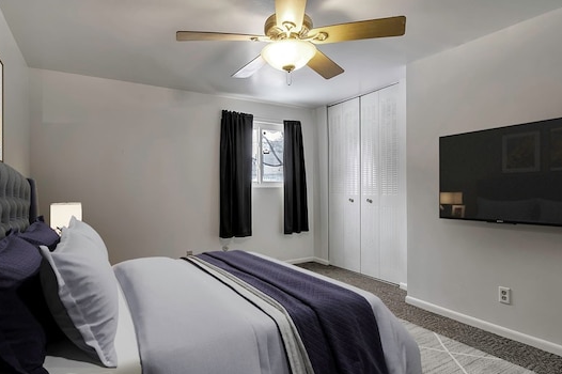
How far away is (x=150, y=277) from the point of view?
1.88m

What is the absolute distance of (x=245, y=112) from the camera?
468cm

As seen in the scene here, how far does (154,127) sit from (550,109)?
12.6 feet

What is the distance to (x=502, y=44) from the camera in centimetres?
277

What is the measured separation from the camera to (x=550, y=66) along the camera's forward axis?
2508mm

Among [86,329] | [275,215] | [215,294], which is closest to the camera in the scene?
[86,329]

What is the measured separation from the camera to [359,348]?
5.07 ft

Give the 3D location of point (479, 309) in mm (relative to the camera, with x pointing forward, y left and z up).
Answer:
(2876, -1743, -1083)

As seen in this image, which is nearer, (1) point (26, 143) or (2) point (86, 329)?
(2) point (86, 329)

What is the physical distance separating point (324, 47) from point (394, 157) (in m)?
1.77

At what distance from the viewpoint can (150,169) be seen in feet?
12.9

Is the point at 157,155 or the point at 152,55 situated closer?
the point at 152,55

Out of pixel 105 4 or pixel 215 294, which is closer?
pixel 215 294

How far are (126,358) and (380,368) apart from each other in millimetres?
1207

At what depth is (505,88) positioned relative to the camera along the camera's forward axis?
2741mm

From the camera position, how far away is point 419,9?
7.87 feet

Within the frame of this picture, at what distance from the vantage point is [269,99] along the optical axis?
4.75m

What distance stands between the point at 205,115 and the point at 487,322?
3814 mm

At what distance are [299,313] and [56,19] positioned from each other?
2.71 m

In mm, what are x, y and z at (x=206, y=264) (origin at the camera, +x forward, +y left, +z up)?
(2370, 554, -578)

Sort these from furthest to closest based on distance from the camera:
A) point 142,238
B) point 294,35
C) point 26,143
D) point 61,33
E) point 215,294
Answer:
point 142,238 > point 26,143 > point 61,33 > point 294,35 > point 215,294

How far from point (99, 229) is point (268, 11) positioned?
2930 millimetres

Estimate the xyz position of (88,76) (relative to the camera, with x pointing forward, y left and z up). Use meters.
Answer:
(3.60, 2.14, 1.22)
